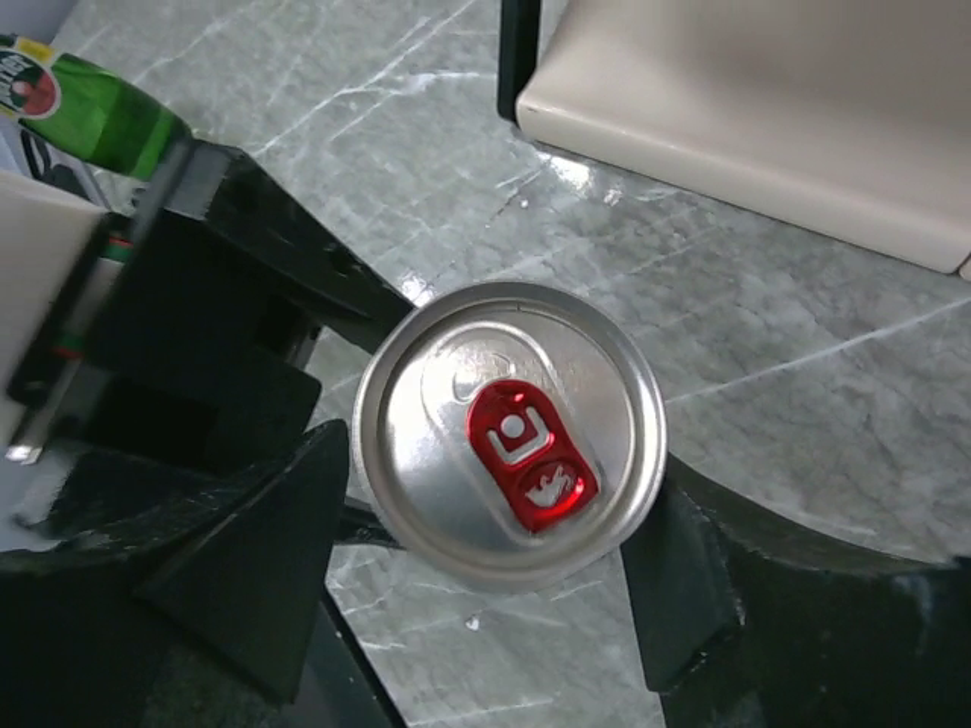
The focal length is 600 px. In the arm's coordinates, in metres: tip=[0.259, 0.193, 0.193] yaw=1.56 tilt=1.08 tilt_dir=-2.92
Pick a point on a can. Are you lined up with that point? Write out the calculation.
Can: at (510, 431)
Spot straight below the gripper: (475, 434)
Error right in the image ≈ 0.022 m
Error up in the image ≈ -0.001 m
Image right, in the arm's axes = (cos(yaw), sin(yaw)) = (cos(1.56), sin(1.56)) = (0.011, 1.000)
Image up, in the arm's axes = (-sin(yaw), cos(yaw)) = (-1.000, 0.011)
Move = error right × image right + error up × image up = 0.022 × (0.011, 1.000) + (-0.001) × (-1.000, 0.011) = (0.001, 0.022) m
Target = tip + move = (0.259, 0.193) + (0.001, 0.022) = (0.260, 0.215) m
Distance to move = √(0.001² + 0.022²) = 0.022 m
Lined up (within 0.02 m)? 0.022 ≥ 0.02, so no
